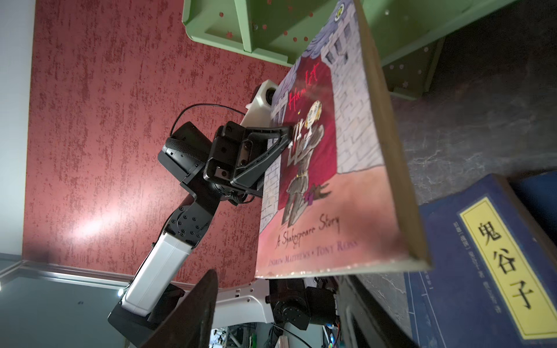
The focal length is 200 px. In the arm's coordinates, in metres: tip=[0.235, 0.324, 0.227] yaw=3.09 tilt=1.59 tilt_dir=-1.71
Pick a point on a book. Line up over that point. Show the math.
Book: at (341, 224)
Where the gripper would land: right of the image
Gap right in the image ≈ 0.035 m (measured in the arm's xy plane; from this camera angle, the point appears left of the landing spot)
Gap up in the image ≈ 0.003 m
Image right, in the arm's axes = (cos(yaw), sin(yaw)) = (cos(3.09), sin(3.09)) = (-0.999, 0.052)
Image up, in the arm's axes = (-sin(yaw), cos(yaw)) = (-0.052, -0.999)
Move = gap right · image right + gap up · image up = 0.035 · (-0.999, 0.052) + 0.003 · (-0.052, -0.999) = (-0.035, -0.001) m
Goal = tip + move = (0.235, 0.324) + (-0.035, -0.001) = (0.200, 0.323) m
Length of the move = √((-0.035)² + (-0.001)²) = 0.035 m
Lined up before the move (within 0.02 m)? 0.035 ≥ 0.02, so no
